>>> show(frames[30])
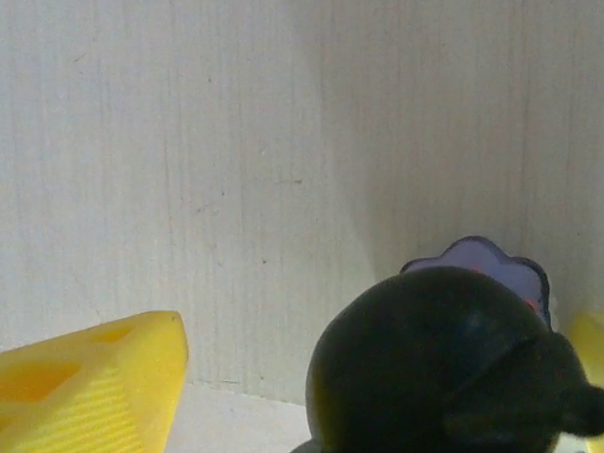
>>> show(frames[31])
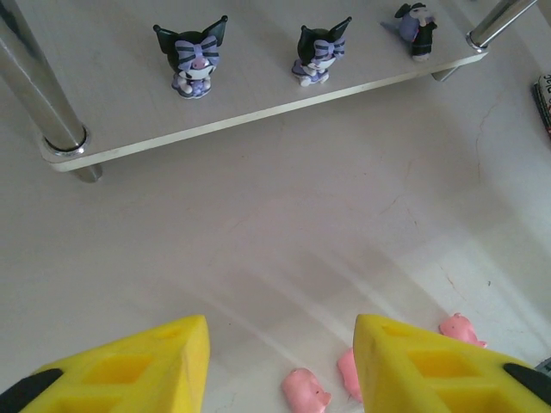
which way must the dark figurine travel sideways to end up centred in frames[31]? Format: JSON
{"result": "right"}
